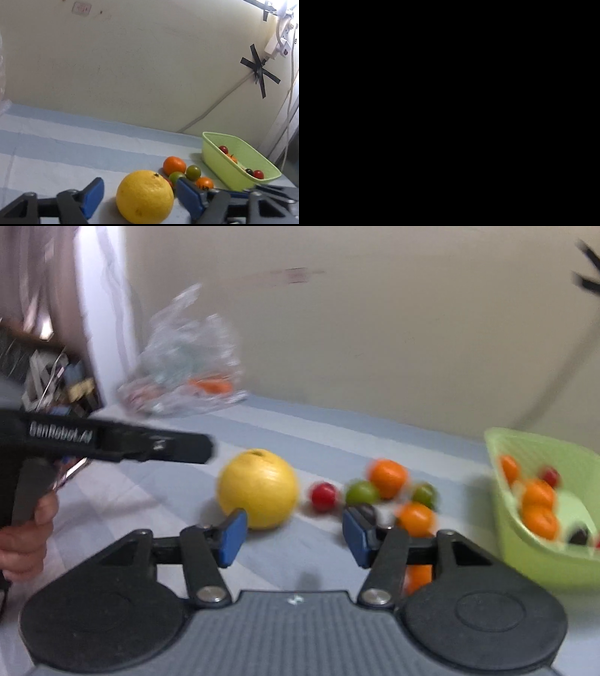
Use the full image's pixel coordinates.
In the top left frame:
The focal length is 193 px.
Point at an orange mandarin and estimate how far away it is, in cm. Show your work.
Location: (174, 165)
Edges: (162, 167), (185, 163)
Span in the image = √((185 - 162)² + (167 - 163)²) = 23 px
True span ≈ 3.8 cm
Distance from the camera = focal length × true span / span in the image = 193 × 3.8 / 23 = 31.9 cm
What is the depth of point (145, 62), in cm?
38.7
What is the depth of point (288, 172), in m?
0.615
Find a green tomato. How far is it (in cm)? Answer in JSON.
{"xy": [193, 172], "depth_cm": 30.9}
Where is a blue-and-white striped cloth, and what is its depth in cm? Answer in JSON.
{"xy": [35, 150], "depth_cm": 24.5}
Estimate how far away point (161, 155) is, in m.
0.366
